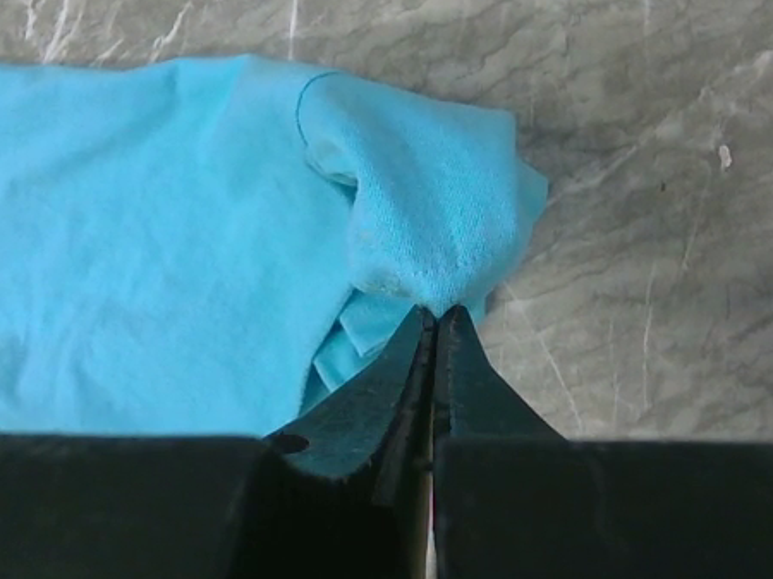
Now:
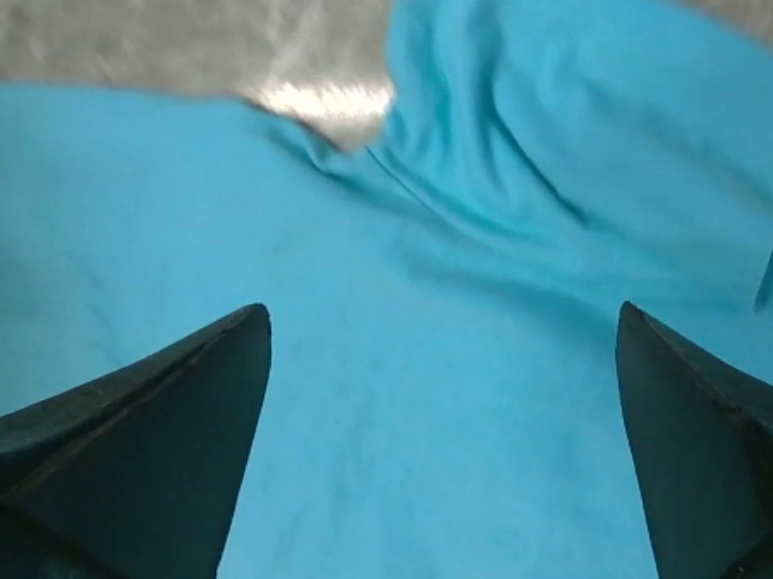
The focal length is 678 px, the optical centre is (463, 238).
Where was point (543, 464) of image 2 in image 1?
hidden
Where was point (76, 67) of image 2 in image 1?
out of view
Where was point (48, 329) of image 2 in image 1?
out of view
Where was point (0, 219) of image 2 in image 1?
out of view
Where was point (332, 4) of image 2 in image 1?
out of view
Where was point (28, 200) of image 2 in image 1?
out of view
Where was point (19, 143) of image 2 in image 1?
out of view
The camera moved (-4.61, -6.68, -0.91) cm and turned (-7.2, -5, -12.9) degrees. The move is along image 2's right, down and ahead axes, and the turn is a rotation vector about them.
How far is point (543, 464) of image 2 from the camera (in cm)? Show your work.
In image 1: hidden, so can't triangulate
Depth by eye ~ 26.2 cm
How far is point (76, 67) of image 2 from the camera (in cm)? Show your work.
In image 1: out of view, so can't triangulate
Depth by eye ~ 31.1 cm
